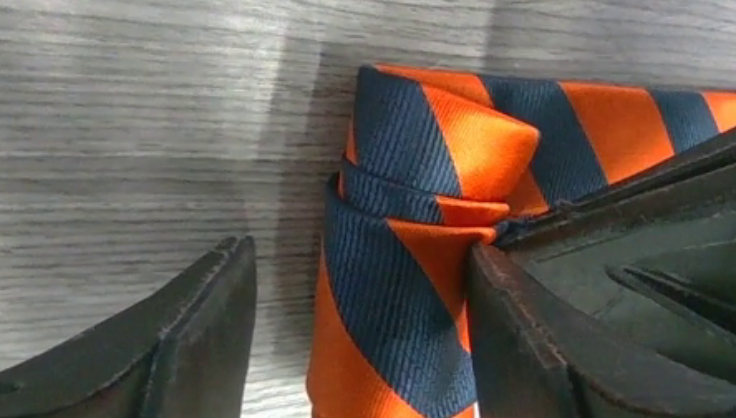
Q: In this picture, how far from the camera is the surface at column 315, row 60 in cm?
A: About 14.7 centimetres
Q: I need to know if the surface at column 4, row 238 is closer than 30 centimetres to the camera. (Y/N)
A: Y
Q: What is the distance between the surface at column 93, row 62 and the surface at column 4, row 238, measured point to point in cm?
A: About 3.5 centimetres
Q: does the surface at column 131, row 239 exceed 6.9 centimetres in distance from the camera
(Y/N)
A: Y
